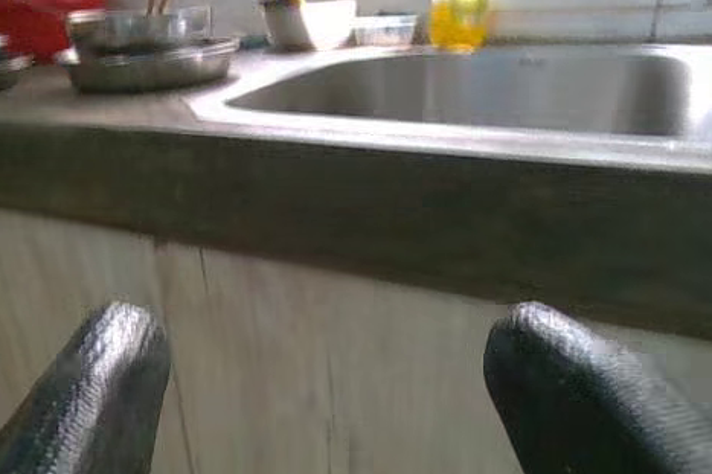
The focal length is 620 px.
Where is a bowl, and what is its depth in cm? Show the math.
Pixel: (314, 25)
Opposite edges: (266, 28), (353, 23)
Size in pixels = √((353 - 266)² + (28 - 23)²) = 87 px
True size ≈ 11.4 cm
Depth = focal length · true size / size in pixels = 620 · 11.4 / 87 = 81.2 cm
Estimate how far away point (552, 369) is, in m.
0.083
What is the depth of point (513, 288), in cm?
32.4
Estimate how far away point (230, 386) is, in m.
0.503
